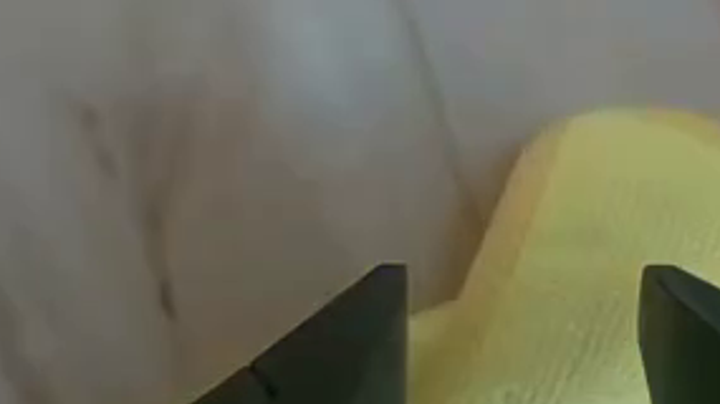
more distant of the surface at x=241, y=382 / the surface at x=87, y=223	surface at x=87, y=223
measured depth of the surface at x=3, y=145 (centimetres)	12
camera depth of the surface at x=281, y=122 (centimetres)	13
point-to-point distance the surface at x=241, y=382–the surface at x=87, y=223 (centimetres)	6
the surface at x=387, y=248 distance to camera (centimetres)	13
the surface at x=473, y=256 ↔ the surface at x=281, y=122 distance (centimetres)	4
